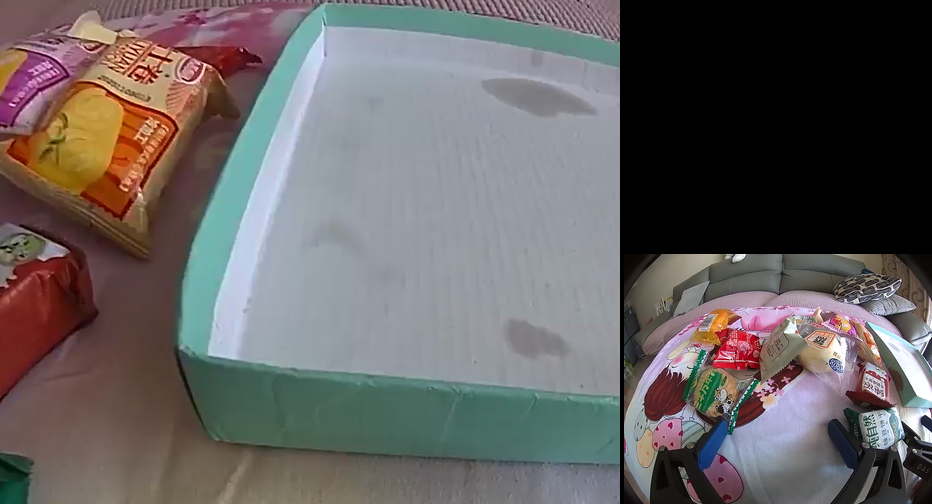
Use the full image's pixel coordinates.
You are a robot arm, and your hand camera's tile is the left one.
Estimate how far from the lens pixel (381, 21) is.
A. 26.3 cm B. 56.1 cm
A. 26.3 cm

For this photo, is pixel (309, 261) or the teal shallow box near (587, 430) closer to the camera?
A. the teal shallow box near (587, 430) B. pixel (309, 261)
A. the teal shallow box near (587, 430)

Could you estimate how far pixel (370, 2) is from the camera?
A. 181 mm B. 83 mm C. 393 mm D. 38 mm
C. 393 mm

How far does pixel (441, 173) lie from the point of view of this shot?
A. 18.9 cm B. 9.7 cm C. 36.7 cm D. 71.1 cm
A. 18.9 cm

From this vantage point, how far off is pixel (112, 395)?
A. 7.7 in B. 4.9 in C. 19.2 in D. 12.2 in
B. 4.9 in

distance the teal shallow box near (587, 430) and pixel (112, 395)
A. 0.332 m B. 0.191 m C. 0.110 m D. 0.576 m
C. 0.110 m

